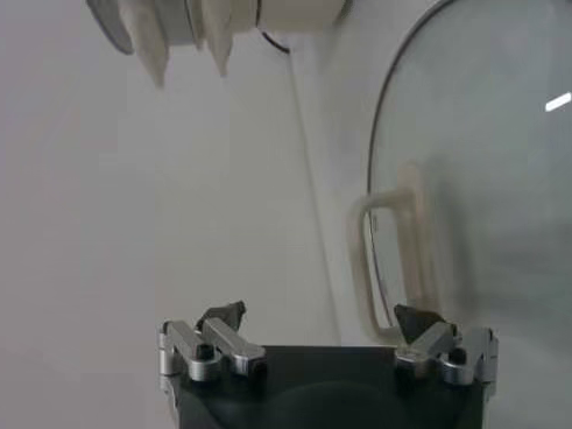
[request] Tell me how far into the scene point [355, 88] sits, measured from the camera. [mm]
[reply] 373
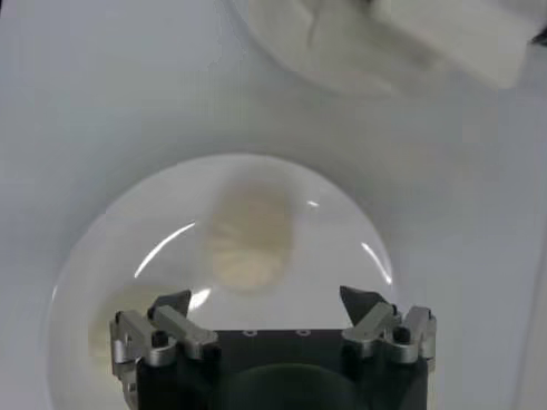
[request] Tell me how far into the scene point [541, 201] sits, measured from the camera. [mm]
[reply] 446
